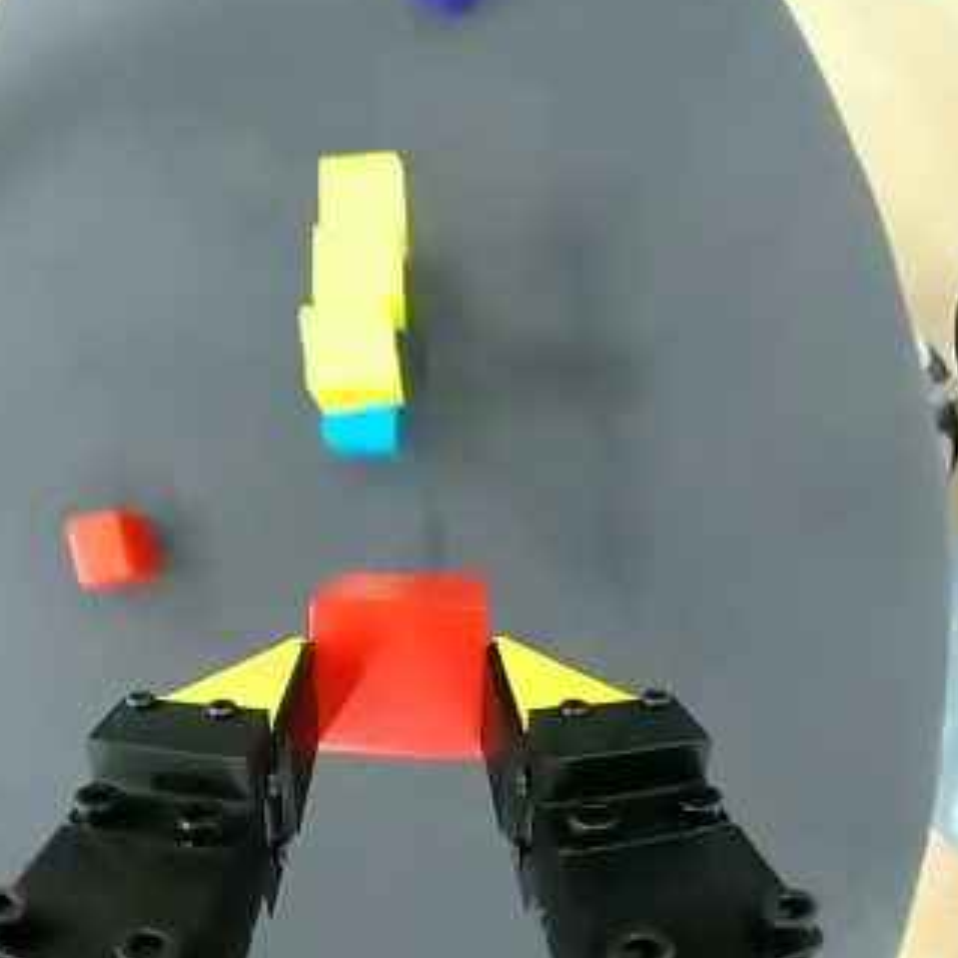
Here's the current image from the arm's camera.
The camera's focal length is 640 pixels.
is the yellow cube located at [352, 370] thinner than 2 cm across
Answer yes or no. No.
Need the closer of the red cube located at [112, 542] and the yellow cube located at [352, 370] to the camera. It's the yellow cube.
